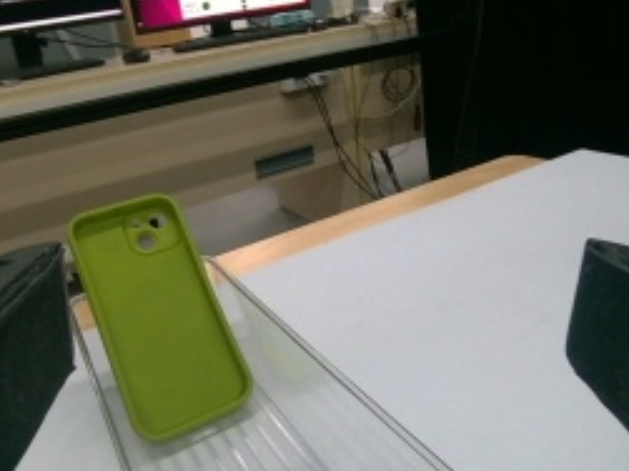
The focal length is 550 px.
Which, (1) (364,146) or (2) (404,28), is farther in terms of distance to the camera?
(1) (364,146)

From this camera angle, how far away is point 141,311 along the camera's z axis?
0.337m

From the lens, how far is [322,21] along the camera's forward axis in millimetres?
1901

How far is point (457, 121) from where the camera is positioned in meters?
1.526

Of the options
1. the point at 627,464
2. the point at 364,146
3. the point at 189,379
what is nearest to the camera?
the point at 627,464

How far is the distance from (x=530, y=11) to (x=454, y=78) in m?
0.272

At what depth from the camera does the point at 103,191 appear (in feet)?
4.781

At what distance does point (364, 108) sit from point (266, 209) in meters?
0.774

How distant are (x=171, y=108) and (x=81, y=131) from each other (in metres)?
0.252

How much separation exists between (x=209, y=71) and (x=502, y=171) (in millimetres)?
947

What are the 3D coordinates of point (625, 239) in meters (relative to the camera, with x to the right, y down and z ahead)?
(0.268, 0.003, 0.499)

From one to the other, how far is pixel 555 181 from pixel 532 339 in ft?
1.007

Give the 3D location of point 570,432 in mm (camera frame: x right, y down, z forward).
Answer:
(135, 104, 303)

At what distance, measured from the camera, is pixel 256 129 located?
5.373ft

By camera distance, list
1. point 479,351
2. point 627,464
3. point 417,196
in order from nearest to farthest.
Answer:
point 627,464 → point 479,351 → point 417,196

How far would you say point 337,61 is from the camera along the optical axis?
133.8cm

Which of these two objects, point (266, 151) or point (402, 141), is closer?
point (266, 151)

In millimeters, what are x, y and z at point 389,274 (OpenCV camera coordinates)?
(63, 33, 478)

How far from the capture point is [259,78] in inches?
48.62

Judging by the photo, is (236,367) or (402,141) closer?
(236,367)

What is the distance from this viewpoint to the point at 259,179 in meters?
1.714

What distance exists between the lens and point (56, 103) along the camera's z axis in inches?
50.36

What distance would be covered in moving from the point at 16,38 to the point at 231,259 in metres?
1.495
